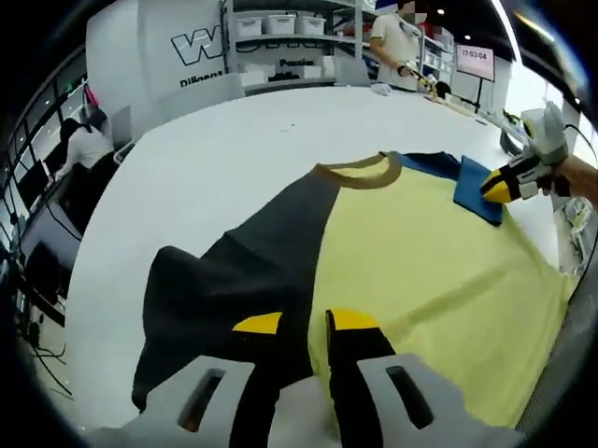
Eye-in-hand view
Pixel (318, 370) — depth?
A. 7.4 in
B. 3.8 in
B
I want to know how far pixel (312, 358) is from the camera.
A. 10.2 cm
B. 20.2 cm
A
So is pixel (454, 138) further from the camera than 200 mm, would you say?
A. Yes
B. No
A
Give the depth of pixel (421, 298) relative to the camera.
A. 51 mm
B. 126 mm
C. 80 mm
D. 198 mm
B
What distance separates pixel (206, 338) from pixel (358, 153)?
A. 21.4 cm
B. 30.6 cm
B
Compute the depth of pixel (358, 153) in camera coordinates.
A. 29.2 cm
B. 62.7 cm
A
